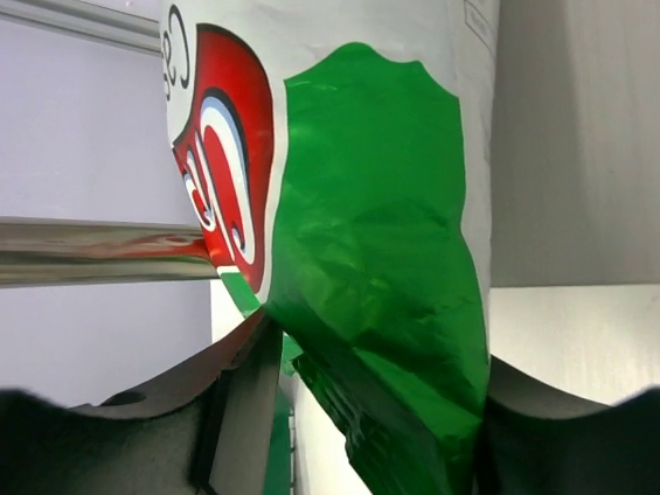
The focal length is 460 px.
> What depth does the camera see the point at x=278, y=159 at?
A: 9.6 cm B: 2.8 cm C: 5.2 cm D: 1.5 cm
A: 9.6 cm
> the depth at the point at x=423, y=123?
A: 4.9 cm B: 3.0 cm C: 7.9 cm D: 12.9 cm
C: 7.9 cm
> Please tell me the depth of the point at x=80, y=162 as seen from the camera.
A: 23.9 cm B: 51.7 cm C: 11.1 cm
B: 51.7 cm
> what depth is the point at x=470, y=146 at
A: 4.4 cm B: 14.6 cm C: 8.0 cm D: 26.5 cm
C: 8.0 cm
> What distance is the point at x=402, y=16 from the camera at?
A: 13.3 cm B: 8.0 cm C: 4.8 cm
B: 8.0 cm
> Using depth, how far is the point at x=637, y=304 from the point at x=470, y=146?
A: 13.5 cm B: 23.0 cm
A: 13.5 cm
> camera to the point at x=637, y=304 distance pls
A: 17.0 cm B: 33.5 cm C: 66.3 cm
A: 17.0 cm
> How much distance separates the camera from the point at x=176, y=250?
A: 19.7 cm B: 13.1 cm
A: 19.7 cm
